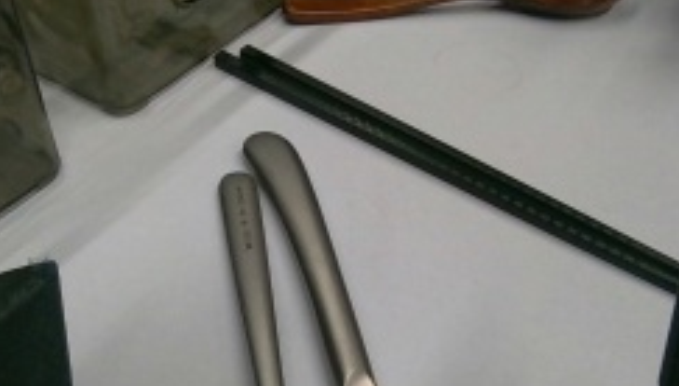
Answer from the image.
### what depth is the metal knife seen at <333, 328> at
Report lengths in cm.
approximately 17.2 cm

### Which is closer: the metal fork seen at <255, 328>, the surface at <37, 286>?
the surface at <37, 286>

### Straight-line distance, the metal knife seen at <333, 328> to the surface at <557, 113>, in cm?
approximately 15.1 cm

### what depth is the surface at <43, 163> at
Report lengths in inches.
approximately 8.0 in

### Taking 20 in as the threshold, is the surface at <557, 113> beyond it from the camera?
no

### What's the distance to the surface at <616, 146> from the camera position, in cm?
approximately 25.2 cm

